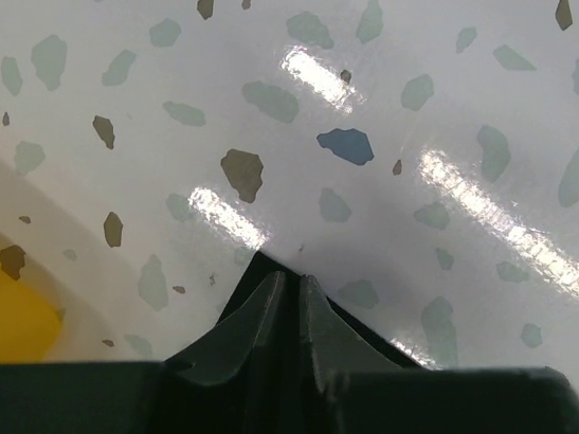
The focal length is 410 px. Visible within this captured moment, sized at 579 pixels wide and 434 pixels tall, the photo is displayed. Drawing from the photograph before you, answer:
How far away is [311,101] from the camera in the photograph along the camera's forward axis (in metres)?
0.140

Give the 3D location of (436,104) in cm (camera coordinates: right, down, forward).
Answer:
(4.8, -3.7, 13.2)

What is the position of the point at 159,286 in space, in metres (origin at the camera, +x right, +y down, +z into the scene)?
(-0.051, 0.027, 0.166)

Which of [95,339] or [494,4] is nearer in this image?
[494,4]

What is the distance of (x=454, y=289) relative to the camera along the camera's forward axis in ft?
0.463

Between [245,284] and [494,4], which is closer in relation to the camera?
[494,4]

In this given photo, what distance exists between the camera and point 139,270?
0.166 m

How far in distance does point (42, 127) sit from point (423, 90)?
0.143 metres

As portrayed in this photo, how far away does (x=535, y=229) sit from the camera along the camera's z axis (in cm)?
13.2

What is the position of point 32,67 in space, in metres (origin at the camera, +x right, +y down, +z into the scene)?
(-0.097, -0.057, 0.160)

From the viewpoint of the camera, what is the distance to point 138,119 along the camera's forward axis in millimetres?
155

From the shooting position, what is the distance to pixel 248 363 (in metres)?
0.080

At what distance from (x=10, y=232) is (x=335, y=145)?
13.9 centimetres

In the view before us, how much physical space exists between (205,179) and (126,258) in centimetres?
4.7

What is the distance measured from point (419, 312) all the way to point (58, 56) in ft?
0.534

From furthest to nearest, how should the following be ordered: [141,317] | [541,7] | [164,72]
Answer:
1. [141,317]
2. [164,72]
3. [541,7]

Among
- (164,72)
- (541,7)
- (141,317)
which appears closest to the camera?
(541,7)

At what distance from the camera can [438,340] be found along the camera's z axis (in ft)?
0.478

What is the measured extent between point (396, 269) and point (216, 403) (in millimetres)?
102

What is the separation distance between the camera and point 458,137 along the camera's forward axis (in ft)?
0.434

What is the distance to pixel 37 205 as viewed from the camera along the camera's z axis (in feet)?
0.560

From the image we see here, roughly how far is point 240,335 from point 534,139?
109mm

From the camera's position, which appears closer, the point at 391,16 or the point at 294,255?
the point at 391,16
